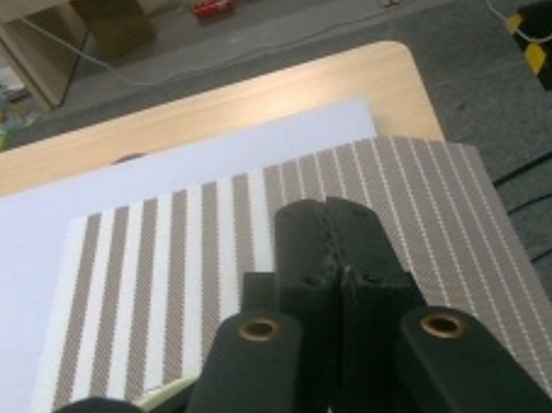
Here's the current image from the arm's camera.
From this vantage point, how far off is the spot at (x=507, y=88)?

1.285 metres

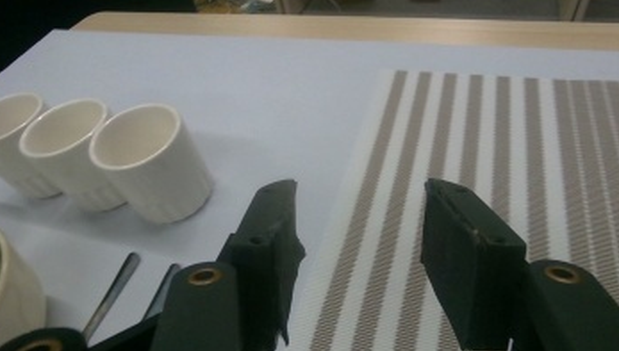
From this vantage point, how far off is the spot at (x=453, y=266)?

0.079 metres

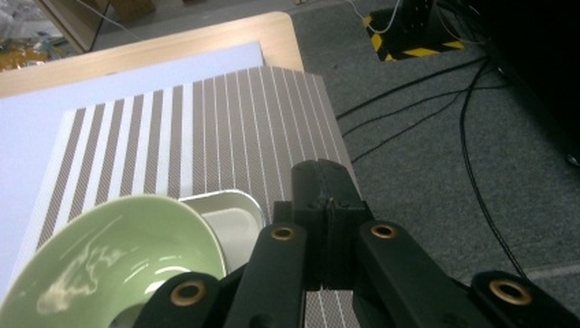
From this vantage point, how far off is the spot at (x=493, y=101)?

1.068 metres

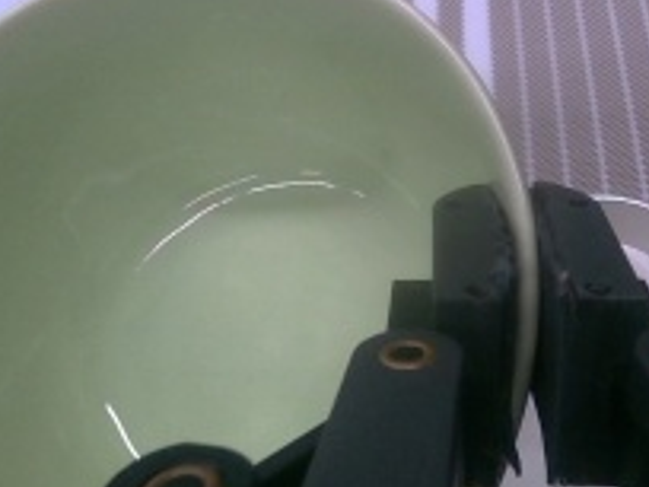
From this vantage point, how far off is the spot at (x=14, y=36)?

0.144 metres

